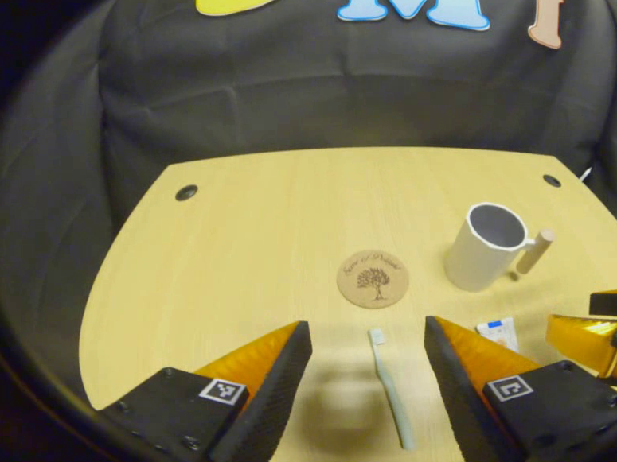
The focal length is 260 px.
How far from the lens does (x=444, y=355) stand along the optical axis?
0.314 feet

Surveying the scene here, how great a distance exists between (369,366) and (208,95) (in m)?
0.832

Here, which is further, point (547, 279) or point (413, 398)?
point (547, 279)

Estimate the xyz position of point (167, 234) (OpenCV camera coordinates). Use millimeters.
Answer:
(-280, 10, 447)

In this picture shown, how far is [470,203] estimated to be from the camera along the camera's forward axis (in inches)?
16.01

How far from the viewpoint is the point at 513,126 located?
1.750 feet

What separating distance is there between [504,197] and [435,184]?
0.159 meters

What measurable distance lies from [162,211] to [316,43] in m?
0.598

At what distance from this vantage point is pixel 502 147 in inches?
23.46

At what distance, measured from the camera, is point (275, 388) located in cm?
8.6

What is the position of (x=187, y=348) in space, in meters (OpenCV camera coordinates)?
(-0.174, 0.178, 0.285)

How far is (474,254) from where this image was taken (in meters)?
0.244

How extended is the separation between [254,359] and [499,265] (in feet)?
0.916

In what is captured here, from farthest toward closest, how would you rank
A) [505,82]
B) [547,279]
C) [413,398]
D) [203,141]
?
[203,141], [505,82], [547,279], [413,398]

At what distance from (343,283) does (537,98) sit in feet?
2.730

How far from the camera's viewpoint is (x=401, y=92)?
0.560 metres

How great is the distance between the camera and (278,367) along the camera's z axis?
10.2 cm

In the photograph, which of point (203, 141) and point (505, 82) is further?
point (203, 141)

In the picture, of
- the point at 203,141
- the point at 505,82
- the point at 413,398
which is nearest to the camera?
the point at 413,398

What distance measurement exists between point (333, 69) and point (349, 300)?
62.7 centimetres

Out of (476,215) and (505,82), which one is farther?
(505,82)

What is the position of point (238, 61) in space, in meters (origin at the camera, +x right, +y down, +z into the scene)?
(-0.235, -0.528, 0.553)

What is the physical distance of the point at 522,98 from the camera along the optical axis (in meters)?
0.449
